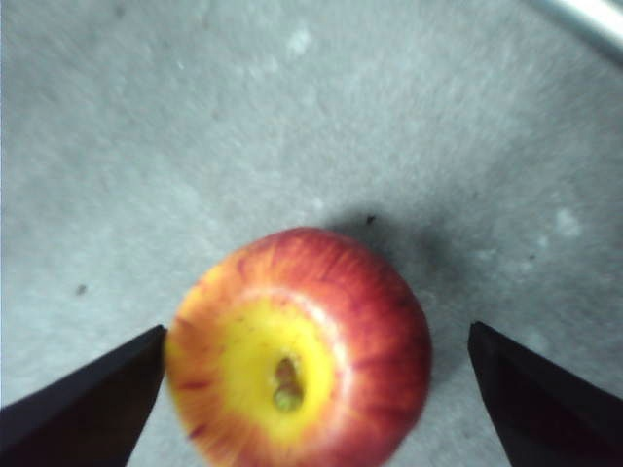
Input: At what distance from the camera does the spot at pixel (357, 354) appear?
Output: 9.9 centimetres
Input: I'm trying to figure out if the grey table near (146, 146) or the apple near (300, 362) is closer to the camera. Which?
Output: the apple
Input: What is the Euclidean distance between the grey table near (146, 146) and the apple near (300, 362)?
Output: 12.5 centimetres
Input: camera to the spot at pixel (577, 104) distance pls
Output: 15.9 centimetres
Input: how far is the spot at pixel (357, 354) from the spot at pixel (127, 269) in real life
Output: 12.0 centimetres
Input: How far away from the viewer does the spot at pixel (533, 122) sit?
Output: 16.1 centimetres
